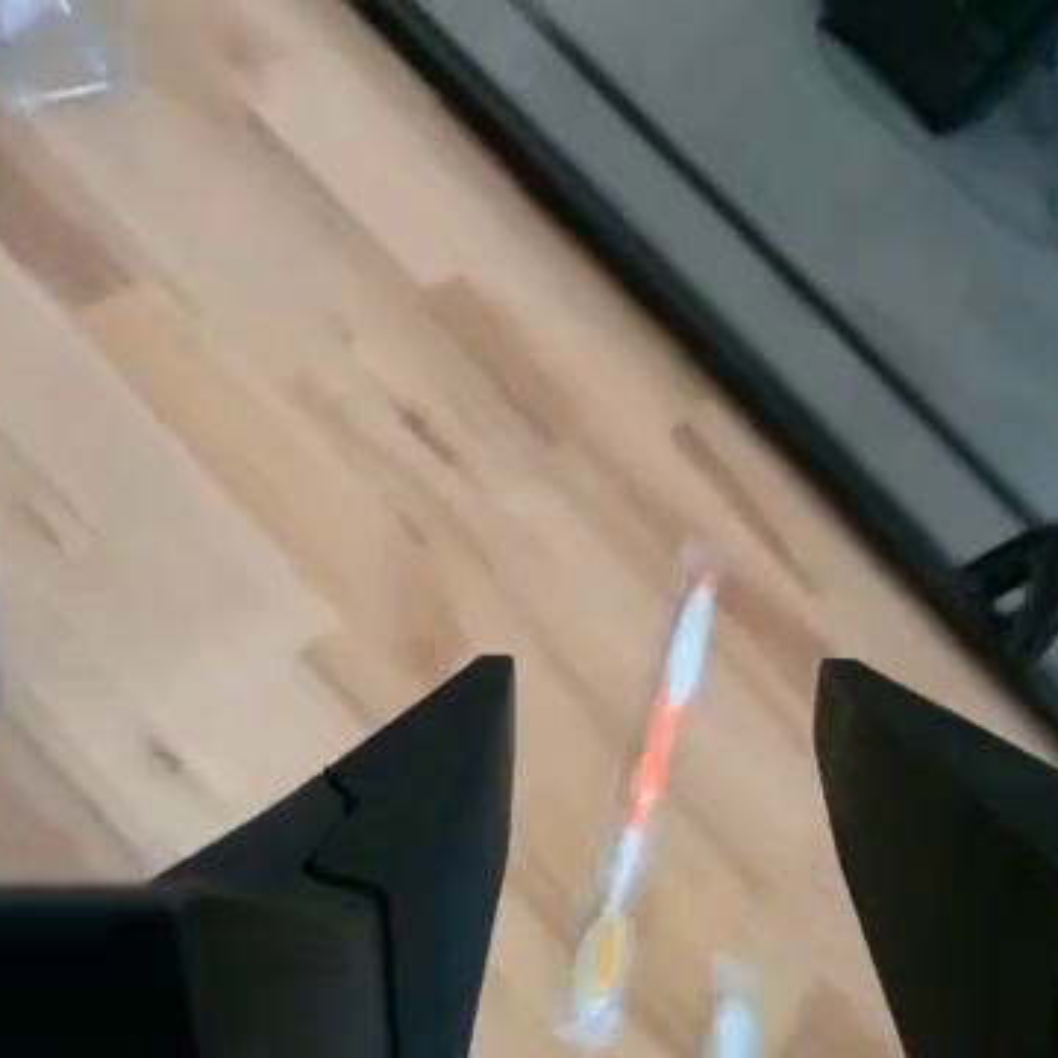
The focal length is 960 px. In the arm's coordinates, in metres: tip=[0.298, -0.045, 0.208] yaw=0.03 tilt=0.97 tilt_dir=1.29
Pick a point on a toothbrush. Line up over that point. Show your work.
Toothbrush: at (598, 974)
Where the gripper would land: (307, 944)
Offset right in the picture ≈ 0.096 m
Offset up in the picture ≈ -0.003 m
Picture right, in the arm's axes = (cos(yaw), sin(yaw)) = (cos(0.03), sin(0.03)) = (1.000, 0.030)
Picture up, in the arm's axes = (-sin(yaw), cos(yaw)) = (-0.030, 1.000)
Move = offset right × picture right + offset up × picture up = 0.096 × (1.000, 0.030) + (-0.003) × (-0.030, 1.000) = (0.096, 0.000) m
Goal = tip + move = (0.298, -0.045) + (0.096, 0.000) = (0.394, -0.045) m
Length of the move = √(0.096² + 0.000²) = 0.096 m
Already lined up (within 0.02 m)? 0.096 ≥ 0.02, so no
